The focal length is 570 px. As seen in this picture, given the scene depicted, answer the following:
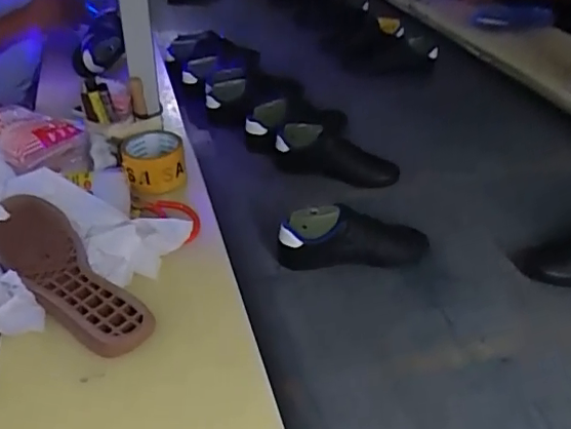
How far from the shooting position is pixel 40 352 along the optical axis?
577 millimetres

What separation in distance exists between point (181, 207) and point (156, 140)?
0.438ft

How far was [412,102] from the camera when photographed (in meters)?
1.224

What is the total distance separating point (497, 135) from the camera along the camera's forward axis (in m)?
1.091

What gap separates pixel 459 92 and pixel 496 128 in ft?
0.525

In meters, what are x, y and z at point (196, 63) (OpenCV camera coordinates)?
(-0.186, -0.315, 1.184)

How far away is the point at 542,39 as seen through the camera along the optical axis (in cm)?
129.5

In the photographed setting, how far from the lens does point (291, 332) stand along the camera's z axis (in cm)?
73.2

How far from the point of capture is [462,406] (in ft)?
2.041

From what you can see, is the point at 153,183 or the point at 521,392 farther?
the point at 153,183

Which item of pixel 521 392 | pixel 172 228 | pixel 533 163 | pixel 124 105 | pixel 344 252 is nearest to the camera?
pixel 521 392

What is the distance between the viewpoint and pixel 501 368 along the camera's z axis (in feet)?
2.188

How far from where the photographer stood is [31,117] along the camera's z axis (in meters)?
0.833

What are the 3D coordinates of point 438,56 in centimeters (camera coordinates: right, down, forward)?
(34.3, -35.5, 130.7)

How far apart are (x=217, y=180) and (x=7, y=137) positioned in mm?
399

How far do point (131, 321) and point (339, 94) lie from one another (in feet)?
2.443

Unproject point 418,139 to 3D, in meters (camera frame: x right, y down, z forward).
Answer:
(0.263, -0.149, 1.148)

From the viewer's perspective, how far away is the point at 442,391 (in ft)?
2.101

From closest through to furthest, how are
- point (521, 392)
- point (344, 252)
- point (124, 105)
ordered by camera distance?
1. point (521, 392)
2. point (344, 252)
3. point (124, 105)

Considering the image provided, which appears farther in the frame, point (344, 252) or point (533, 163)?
point (533, 163)

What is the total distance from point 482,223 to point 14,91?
3.038 ft

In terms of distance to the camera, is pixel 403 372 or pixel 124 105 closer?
pixel 403 372

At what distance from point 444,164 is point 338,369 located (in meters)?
0.555
